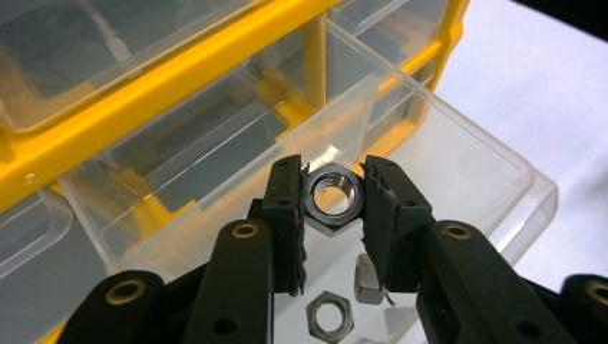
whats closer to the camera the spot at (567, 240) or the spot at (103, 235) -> the spot at (103, 235)
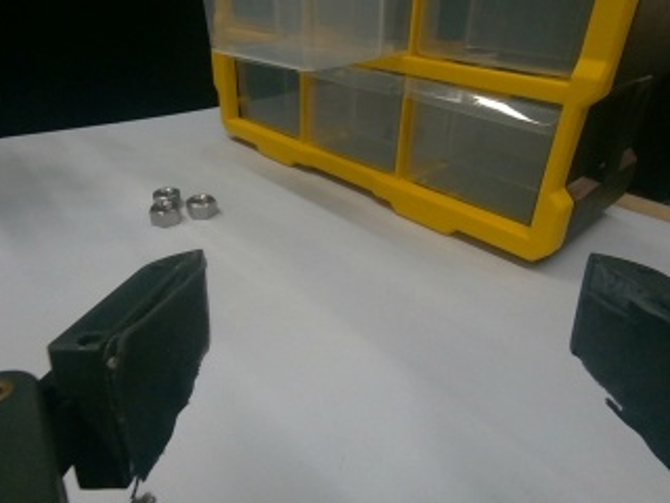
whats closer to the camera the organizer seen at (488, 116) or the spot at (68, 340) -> the spot at (68, 340)
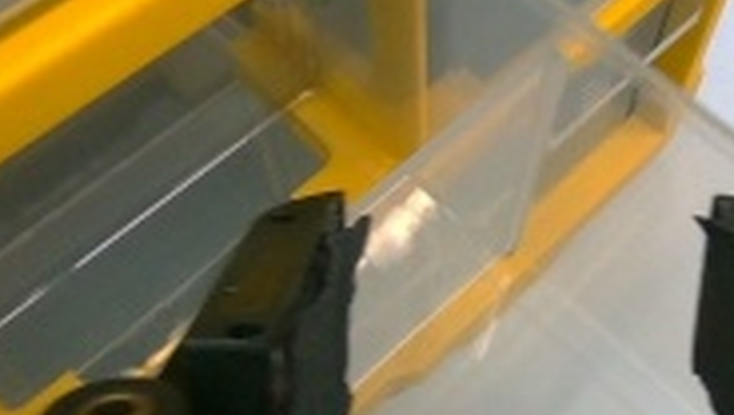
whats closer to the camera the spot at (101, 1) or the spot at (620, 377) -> the spot at (101, 1)
